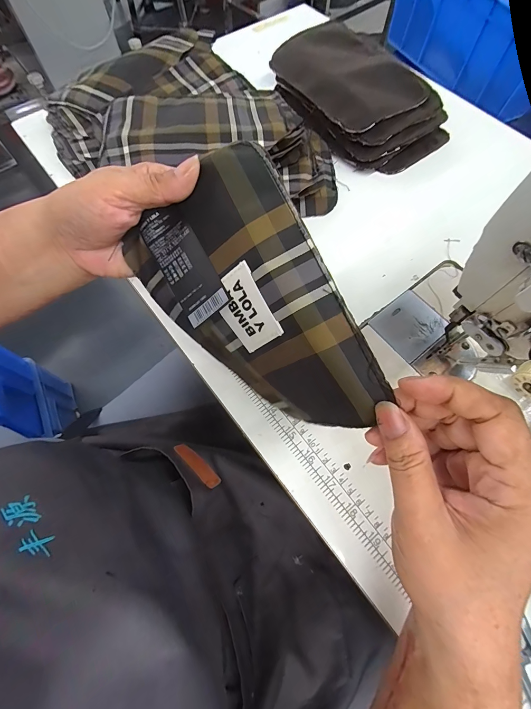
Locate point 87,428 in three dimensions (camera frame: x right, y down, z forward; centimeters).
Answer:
(-23.1, 9.6, 40.3)

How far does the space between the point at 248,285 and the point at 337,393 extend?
0.084 metres

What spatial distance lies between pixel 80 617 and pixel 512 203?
0.305m

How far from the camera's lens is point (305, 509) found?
0.244m

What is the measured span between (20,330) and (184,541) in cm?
113.6

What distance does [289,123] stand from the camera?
347 millimetres

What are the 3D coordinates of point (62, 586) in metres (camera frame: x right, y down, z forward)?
(-0.112, 0.128, 0.171)

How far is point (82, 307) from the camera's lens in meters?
1.098

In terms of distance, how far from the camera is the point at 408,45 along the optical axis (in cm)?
95.8

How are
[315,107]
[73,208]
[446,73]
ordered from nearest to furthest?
[73,208] < [315,107] < [446,73]

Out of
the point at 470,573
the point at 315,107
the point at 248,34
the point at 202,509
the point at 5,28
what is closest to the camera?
the point at 470,573

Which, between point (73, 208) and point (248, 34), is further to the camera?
point (248, 34)

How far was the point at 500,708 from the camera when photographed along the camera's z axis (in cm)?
13.0

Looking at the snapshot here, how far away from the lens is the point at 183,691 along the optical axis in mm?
179

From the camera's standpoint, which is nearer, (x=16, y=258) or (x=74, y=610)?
(x=74, y=610)

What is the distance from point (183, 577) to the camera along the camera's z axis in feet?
0.781

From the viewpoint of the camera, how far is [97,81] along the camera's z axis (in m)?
0.366

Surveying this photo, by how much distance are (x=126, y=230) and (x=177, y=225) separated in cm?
3.4

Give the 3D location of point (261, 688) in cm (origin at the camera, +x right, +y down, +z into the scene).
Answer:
(-0.4, 33.4, 31.1)

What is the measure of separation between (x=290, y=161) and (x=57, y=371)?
110.4 cm

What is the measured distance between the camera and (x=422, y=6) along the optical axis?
0.874 meters

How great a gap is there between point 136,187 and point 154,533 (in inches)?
9.82

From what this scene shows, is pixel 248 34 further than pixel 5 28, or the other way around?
pixel 5 28
